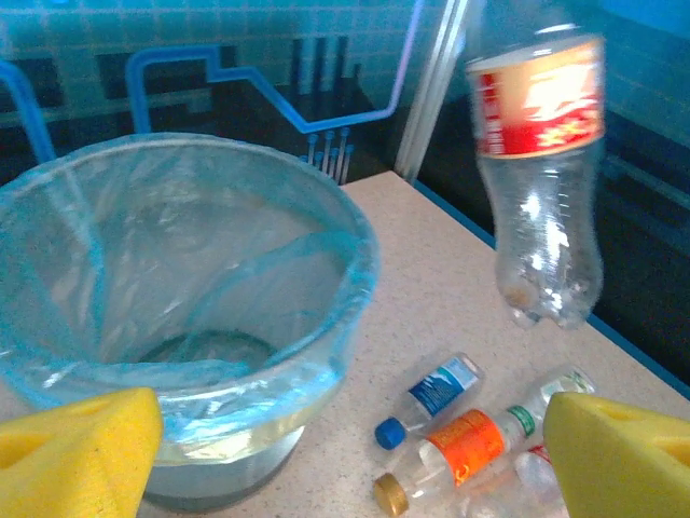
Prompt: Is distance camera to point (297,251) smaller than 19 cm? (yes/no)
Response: No.

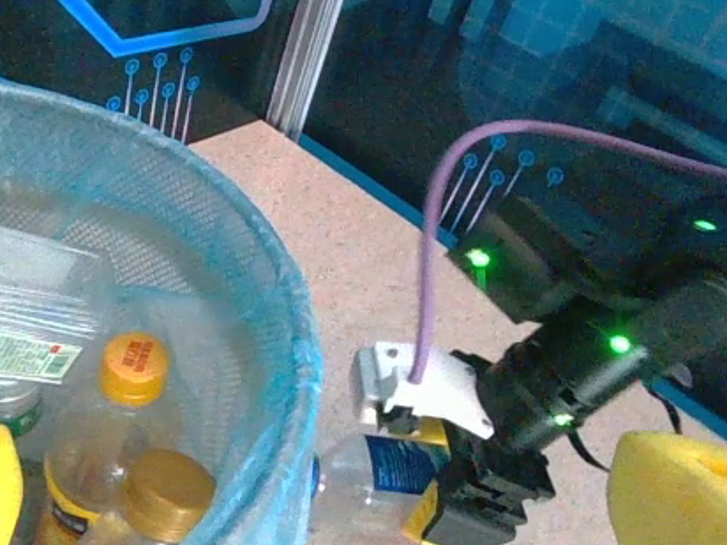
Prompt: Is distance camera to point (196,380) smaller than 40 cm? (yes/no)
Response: Yes.

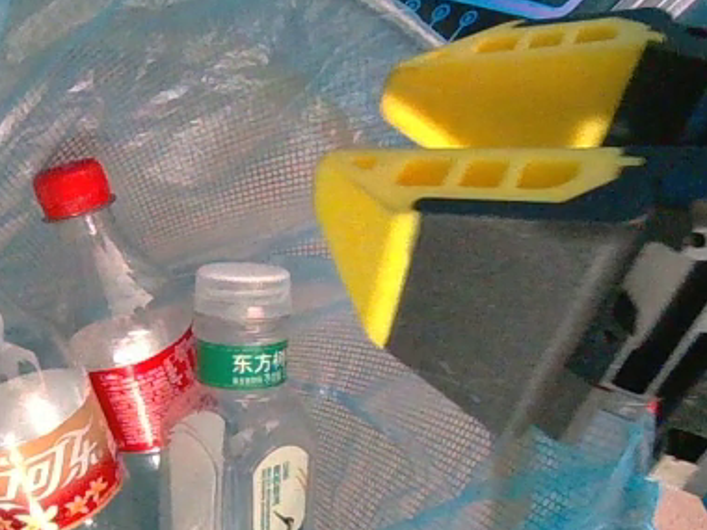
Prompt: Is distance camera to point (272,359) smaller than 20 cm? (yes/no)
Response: No.

